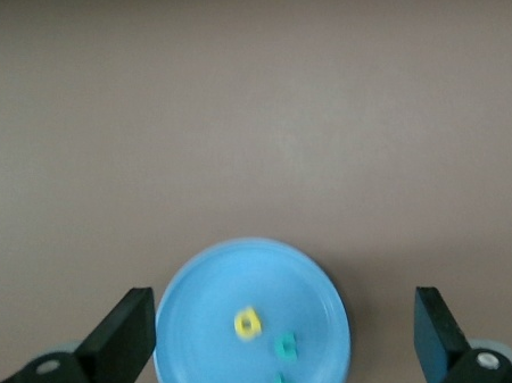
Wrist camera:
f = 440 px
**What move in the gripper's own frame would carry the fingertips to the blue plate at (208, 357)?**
left: 9.9 cm, down: 19.7 cm and forward: 27.1 cm

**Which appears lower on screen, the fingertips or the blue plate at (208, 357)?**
the blue plate at (208, 357)

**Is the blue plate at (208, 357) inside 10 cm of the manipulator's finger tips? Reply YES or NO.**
NO

